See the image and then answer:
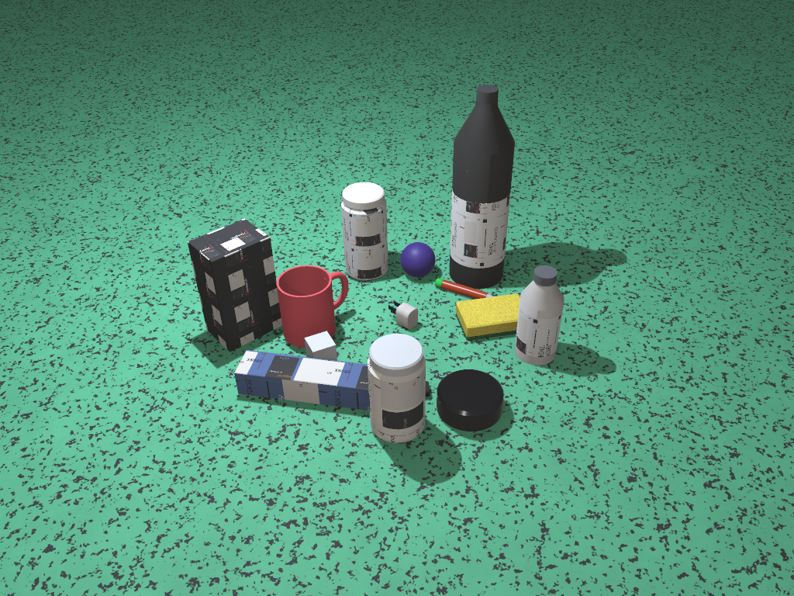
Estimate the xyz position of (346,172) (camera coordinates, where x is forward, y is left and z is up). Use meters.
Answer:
(1.484, 0.103, 0.255)

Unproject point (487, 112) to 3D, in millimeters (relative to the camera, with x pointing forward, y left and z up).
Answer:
(1011, -125, 256)

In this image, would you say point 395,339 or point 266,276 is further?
point 266,276

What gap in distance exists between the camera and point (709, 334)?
106.3 centimetres

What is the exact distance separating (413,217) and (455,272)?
21.4 centimetres

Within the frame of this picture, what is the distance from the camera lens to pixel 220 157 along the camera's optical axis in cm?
154.8

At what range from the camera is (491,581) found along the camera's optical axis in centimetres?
75.5

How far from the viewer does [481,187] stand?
3.450 ft

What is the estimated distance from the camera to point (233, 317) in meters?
1.022

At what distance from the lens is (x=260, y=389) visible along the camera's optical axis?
3.167 ft

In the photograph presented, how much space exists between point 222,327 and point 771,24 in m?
2.021

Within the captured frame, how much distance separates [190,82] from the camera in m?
1.897

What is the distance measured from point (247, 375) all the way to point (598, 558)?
1.572 feet

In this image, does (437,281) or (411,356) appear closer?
(411,356)

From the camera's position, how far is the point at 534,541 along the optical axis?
792 mm

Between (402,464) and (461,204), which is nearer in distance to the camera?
(402,464)

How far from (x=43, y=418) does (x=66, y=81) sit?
50.36 inches
